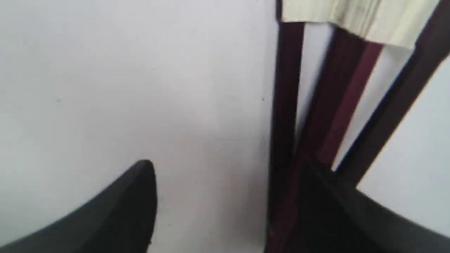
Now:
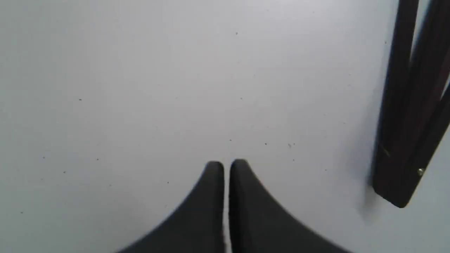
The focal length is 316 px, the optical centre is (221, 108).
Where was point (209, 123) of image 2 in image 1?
[51, 190]
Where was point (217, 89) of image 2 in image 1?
[47, 156]
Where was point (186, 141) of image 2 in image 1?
[32, 205]
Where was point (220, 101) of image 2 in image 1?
[56, 168]
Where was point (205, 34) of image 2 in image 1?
[10, 98]
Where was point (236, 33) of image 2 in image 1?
[49, 94]
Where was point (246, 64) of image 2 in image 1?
[75, 129]
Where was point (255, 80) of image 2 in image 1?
[91, 145]
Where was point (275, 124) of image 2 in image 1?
hidden
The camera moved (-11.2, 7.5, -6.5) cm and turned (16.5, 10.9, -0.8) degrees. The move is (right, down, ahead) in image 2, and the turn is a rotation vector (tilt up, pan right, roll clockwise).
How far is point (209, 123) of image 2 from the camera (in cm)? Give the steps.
In image 1: (51, 190)
Lens distortion: small
Without the rotation = (51, 190) rotated by (-16.5, -10.9, 0.8) degrees = (-72, 317)
Disparity in x = -72 − 209 = -281 px
Pixels from centre = -72 − 221 = -293 px
Depth = (focal length × move right − pixels from centre × move ahead) / disparity = (316 × (-11.2) − (-293) × (-6.5)) / (-281) = (-3539.2 − 1904.5) / (-281) = -5443.7 / (-281) = 19.4 cm
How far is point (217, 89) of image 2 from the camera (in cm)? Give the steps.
In image 1: (47, 156)
Lens distortion: small
Without the rotation = (47, 156) rotated by (-16.5, -10.9, 0.8) degrees = (-68, 268)
Disparity in x = -68 − 217 = -285 px
Pixels from centre = -68 − 221 = -289 px
Depth = (focal length × move right − pixels from centre × move ahead) / disparity = (316 × (-11.2) − (-289) × (-6.5)) / (-285) = (-3539.2 − 1878.5) / (-285) = -5417.7 / (-285) = 19.0 cm
